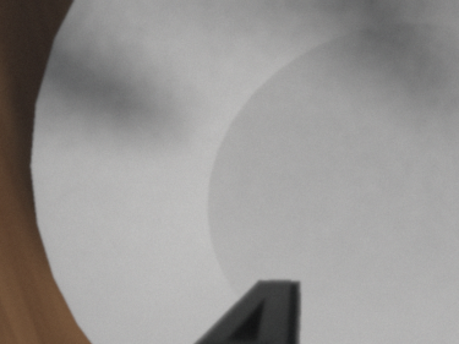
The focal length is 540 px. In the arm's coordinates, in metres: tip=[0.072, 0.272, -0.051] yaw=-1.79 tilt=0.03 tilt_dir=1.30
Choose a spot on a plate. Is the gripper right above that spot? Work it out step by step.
Plate: at (373, 197)
Spot straight below the gripper: (416, 201)
Offset right in the image ≈ -0.009 m
Offset up in the image ≈ 0.001 m
Image right, in the arm's axes = (cos(yaw), sin(yaw)) = (cos(-1.79), sin(-1.79)) = (-0.217, -0.976)
Image up, in the arm's axes = (-sin(yaw), cos(yaw)) = (0.976, -0.217)
Move = offset right × image right + offset up × image up = -0.009 × (-0.217, -0.976) + 0.001 × (0.976, -0.217) = (0.003, 0.009) m
New position = tip + move = (0.072, 0.272) + (0.003, 0.009) = (0.075, 0.281) m
Distance to move = √(0.003² + 0.009²) = 0.009 m
Lined up (within 0.02 m)? 0.009 < 0.02, so yes
